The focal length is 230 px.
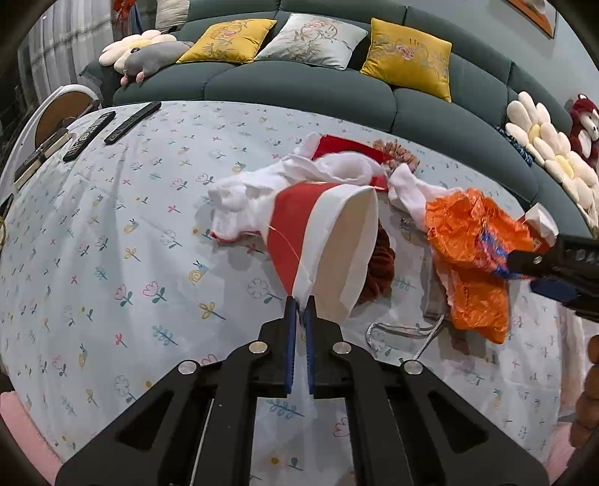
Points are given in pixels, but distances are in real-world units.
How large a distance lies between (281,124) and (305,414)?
35.8 centimetres

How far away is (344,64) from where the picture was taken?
740mm

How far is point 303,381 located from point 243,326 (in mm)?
55

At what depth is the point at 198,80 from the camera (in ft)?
2.267

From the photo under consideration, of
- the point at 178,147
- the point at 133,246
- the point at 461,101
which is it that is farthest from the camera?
the point at 461,101

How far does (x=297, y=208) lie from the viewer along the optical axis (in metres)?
0.129

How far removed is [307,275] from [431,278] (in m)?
0.124

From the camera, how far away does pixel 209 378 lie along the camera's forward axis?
0.066 metres

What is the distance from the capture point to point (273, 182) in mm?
185

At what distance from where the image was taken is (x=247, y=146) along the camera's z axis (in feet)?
0.909

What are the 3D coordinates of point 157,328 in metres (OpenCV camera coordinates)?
(-0.105, 0.063, 0.137)

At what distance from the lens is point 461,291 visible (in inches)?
5.45

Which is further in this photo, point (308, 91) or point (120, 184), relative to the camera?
point (308, 91)

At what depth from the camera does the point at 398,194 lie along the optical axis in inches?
8.11

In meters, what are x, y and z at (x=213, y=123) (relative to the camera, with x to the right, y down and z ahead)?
(-0.139, -0.191, 0.314)

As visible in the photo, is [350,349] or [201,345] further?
[201,345]

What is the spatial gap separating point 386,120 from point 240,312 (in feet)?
2.366

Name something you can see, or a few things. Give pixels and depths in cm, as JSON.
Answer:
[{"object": "wrapper", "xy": [471, 239], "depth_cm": 14.0}, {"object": "sofa", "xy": [299, 86], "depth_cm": 64.4}]
